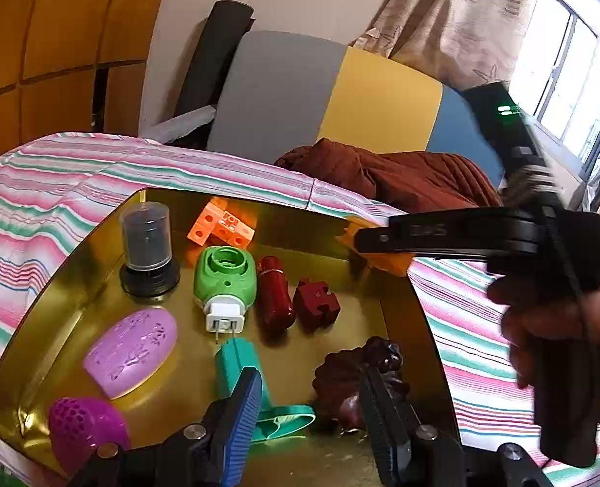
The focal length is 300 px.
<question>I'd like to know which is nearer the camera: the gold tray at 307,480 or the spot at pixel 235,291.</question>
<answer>the gold tray at 307,480</answer>
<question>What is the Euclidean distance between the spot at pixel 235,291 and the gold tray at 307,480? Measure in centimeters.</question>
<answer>about 14.3 cm</answer>
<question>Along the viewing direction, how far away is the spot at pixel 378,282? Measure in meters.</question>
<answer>about 0.316 m</answer>
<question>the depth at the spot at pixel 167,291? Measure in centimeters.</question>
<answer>about 24.3 cm</answer>
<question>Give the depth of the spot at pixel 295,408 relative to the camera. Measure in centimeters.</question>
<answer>about 15.0 cm</answer>
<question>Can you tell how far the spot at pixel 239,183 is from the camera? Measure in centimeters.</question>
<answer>about 46.2 cm</answer>
